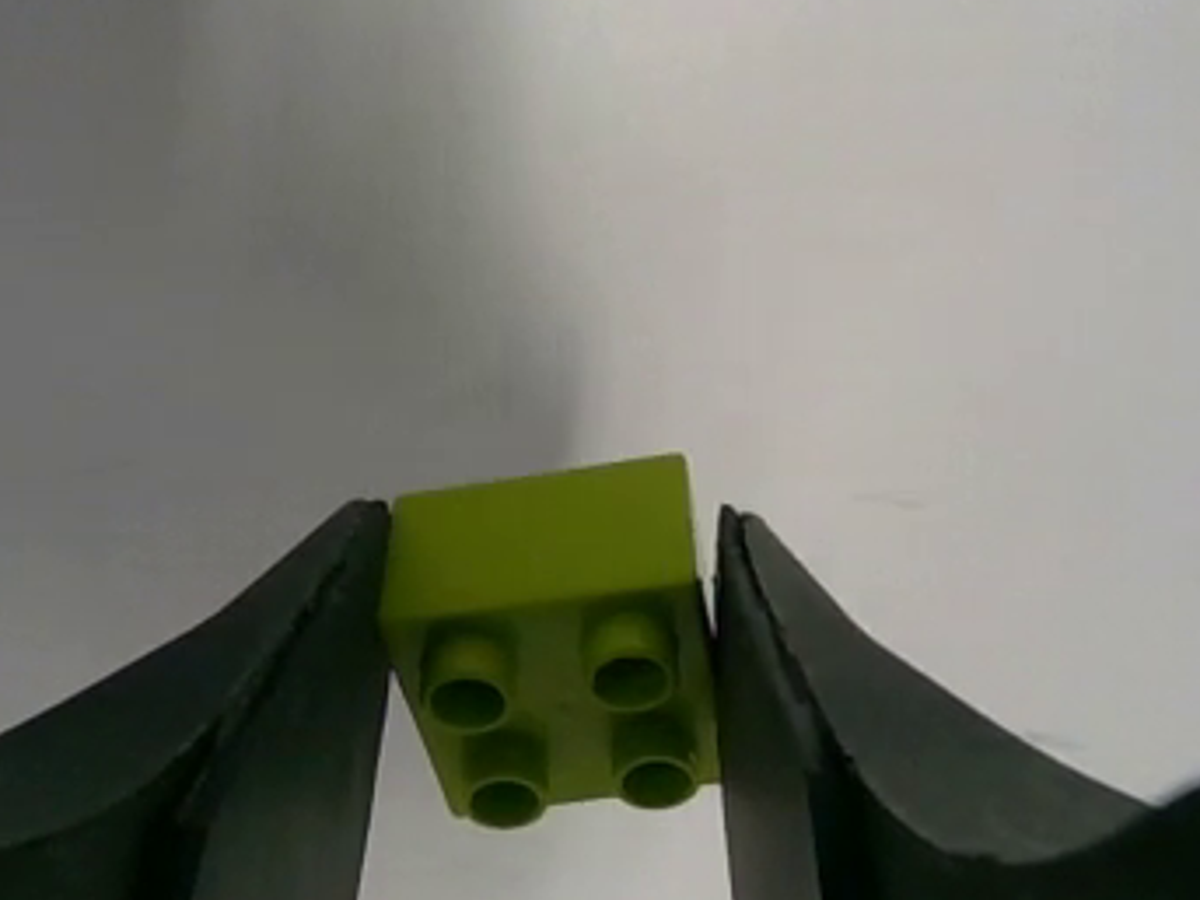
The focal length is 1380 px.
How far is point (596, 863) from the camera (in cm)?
24.0
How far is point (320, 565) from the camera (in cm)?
12.4
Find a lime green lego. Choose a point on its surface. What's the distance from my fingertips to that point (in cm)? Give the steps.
Where the fingertips would meet: pixel (555, 538), depth ≈ 14.9 cm
Lime green lego: pixel (537, 607), depth ≈ 12.9 cm
Ahead = object depth - fingertip depth = 12.9 - 14.9 = -2.0 cm
Right of the fingertips ≈ -0.1 cm
Down from the fingertips ≈ 0.4 cm
Distance = √(ahead² + right² + down²) = √((-2.0)² + (-0.1)² + 0.4²) = 2.0 cm
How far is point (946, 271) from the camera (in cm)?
19.1
